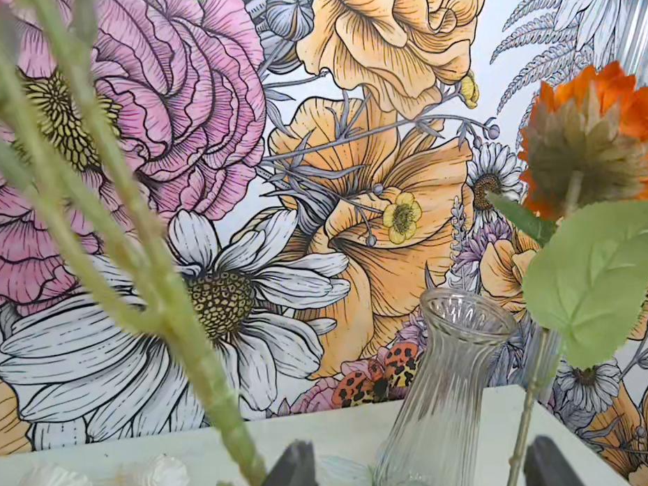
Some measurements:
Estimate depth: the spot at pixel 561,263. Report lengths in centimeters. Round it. 21
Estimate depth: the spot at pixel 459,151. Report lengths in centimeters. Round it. 62
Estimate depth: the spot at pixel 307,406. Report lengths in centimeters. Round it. 66
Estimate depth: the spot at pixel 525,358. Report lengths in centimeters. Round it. 80
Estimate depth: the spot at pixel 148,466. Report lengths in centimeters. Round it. 46
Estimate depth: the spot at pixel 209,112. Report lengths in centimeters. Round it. 50
